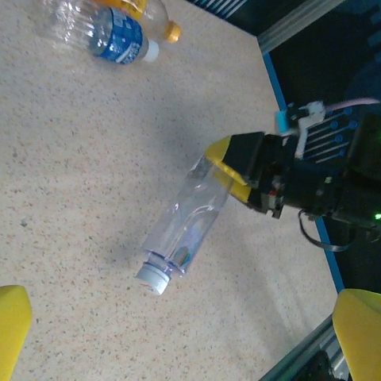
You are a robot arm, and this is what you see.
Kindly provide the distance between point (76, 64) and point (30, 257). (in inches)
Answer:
Approx. 10.0 inches.
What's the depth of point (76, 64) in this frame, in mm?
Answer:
Approx. 396 millimeters.
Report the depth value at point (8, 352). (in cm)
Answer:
Approx. 8.2 centimeters.
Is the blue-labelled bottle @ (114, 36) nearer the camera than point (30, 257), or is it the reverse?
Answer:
Point (30, 257).
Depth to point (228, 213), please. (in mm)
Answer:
Approx. 527 millimeters.
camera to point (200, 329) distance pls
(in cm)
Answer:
Approx. 41.2 centimeters.
